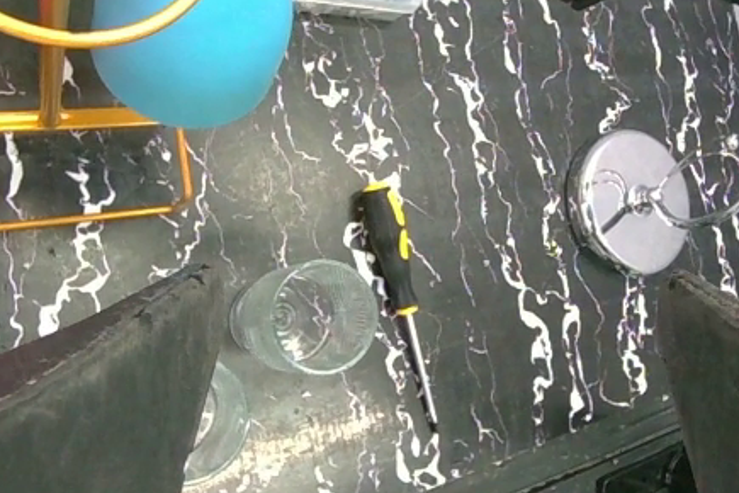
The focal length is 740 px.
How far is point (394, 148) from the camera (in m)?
0.60
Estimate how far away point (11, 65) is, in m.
0.47
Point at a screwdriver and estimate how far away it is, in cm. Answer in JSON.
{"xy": [384, 221], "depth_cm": 56.2}
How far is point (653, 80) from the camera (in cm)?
77.4
